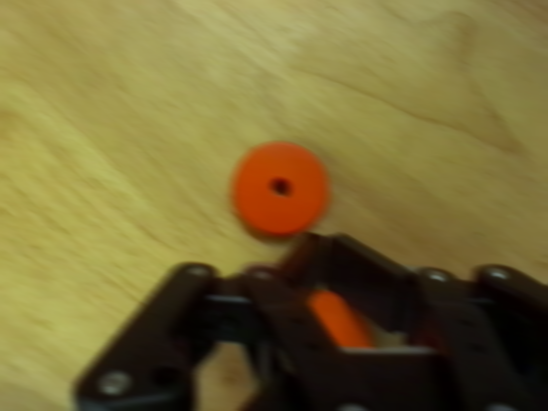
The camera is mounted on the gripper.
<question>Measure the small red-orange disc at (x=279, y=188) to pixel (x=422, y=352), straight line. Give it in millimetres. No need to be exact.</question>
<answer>about 87mm</answer>
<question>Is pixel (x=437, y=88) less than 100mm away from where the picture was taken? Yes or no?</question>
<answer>no</answer>
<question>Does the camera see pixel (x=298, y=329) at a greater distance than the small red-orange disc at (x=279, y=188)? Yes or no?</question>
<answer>no</answer>
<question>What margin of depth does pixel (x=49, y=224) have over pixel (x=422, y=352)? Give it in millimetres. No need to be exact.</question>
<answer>about 67mm</answer>
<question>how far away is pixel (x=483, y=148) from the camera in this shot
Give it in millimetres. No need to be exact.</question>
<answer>about 179mm</answer>
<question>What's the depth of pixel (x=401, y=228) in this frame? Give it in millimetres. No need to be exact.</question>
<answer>about 173mm</answer>
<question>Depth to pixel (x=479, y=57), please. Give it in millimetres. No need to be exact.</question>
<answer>about 182mm</answer>
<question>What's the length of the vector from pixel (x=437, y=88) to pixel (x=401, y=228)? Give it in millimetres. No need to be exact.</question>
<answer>about 61mm</answer>
